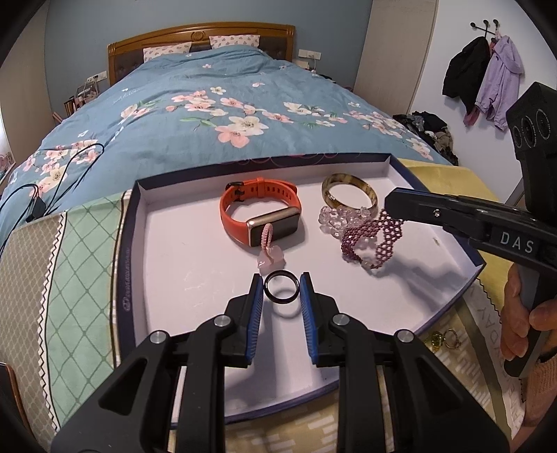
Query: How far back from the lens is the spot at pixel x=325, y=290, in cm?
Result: 14.8 centimetres
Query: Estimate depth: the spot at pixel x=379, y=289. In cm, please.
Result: 15.2 centimetres
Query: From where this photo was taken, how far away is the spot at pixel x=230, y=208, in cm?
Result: 18.9 centimetres
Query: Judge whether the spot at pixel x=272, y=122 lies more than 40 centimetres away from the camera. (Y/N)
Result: Y
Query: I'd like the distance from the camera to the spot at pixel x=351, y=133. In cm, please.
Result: 54.9 centimetres
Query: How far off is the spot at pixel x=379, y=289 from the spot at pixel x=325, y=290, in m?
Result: 0.046 metres
